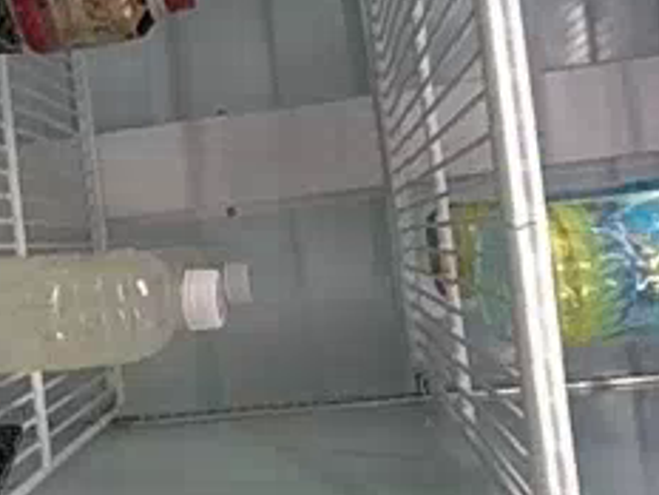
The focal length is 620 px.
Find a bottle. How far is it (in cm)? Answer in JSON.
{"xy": [44, 314], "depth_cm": 29.9}
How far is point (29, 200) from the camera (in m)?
0.590
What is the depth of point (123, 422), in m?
0.563
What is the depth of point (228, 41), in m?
0.595
